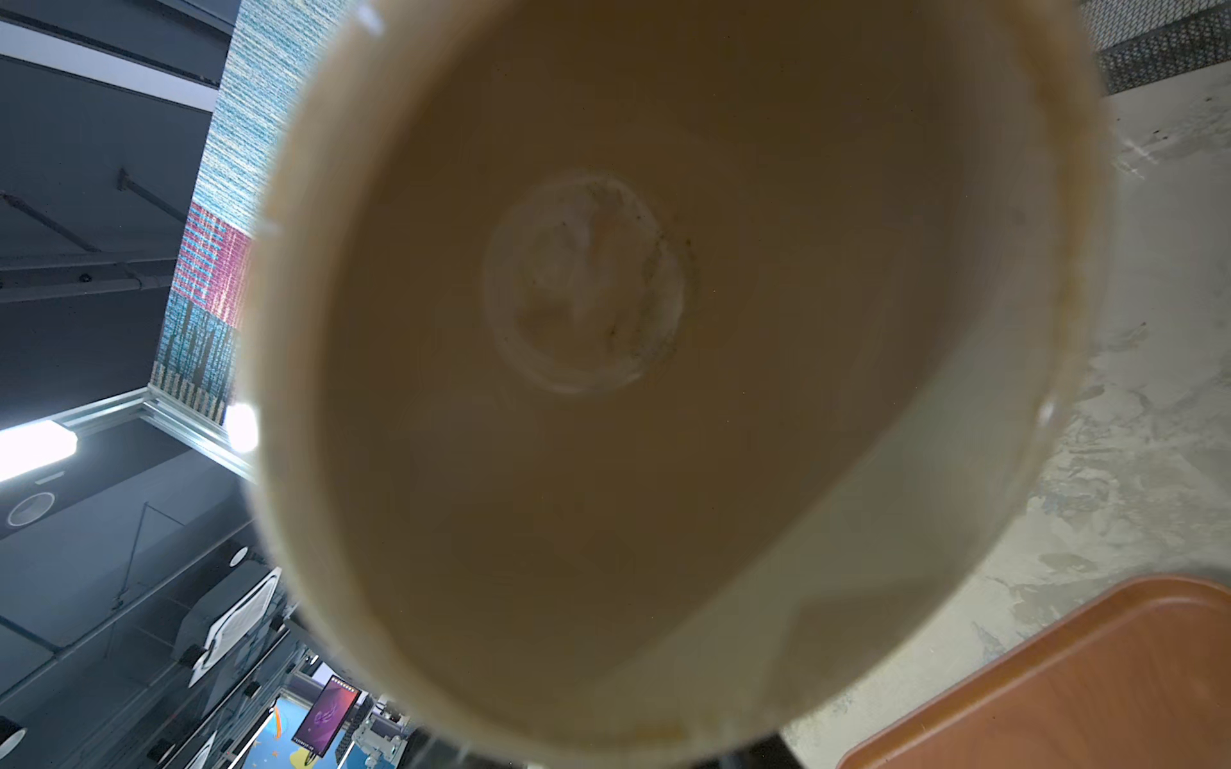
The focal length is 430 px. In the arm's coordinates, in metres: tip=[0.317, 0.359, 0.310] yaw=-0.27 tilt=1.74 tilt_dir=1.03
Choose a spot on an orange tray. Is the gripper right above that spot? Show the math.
Orange tray: pixel (1109, 693)
Going straight down, the gripper lands: below the picture
Error right in the picture ~ 0.045 m
Error up in the picture ~ 0.114 m
Picture right, in the arm's axes = (cos(yaw), sin(yaw)) = (cos(-0.27), sin(-0.27)) = (0.964, -0.267)
Picture up, in the arm's axes = (-sin(yaw), cos(yaw)) = (0.267, 0.964)
Move = error right * picture right + error up * picture up = 0.045 * (0.964, -0.267) + 0.114 * (0.267, 0.964) = (0.074, 0.098) m
New position = tip + move = (0.317, 0.359) + (0.074, 0.098) = (0.391, 0.457) m
Length of the move = sqrt(0.074**2 + 0.098**2) = 0.123 m
Lined up (within 0.02 m)? 0.123 >= 0.02, so no
